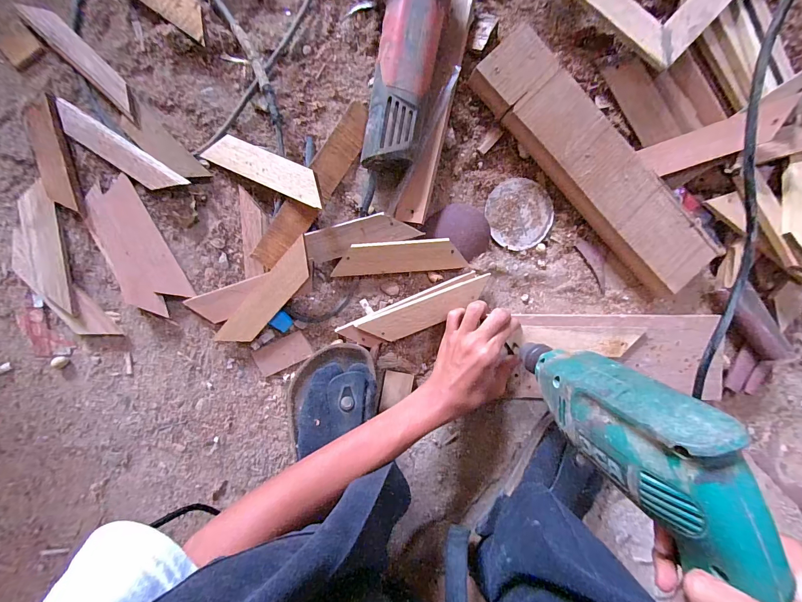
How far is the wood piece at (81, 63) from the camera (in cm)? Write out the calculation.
Edges: (16, 3), (136, 121)
True size ≈ 18.4 cm
Size in the image = √((136 − 16)² + (121 − 3)²) = 168 px
Focal length ≈ 350 px
Distance = focal length × true size ÷ size in the image = 350 × 18.4 ÷ 168 = 38.3 cm
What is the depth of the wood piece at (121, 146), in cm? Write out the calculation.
Edges: (55, 99), (185, 185)
True size ≈ 17.6 cm
Size in the image = √((185 − 55)² + (185 − 99)²) = 156 px
Distance = focal length × true size ÷ size in the image = 350 × 17.6 ÷ 156 = 39.5 cm
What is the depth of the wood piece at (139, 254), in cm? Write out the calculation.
Edges: (92, 186), (169, 317)
True size ≈ 17.5 cm
Size in the image = √((169 − 92)² + (317 − 186)²) = 152 px
Distance = focal length × true size ÷ size in the image = 350 × 17.5 ÷ 152 = 40.3 cm
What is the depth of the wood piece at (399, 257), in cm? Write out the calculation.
Edges: (332, 271), (467, 262)
True size ≈ 15.8 cm
Size in the image = √((467 − 332)² + (271 − 262)²) = 135 px
Distance = focal length × true size ÷ size in the image = 350 × 15.8 ÷ 135 = 41.0 cm
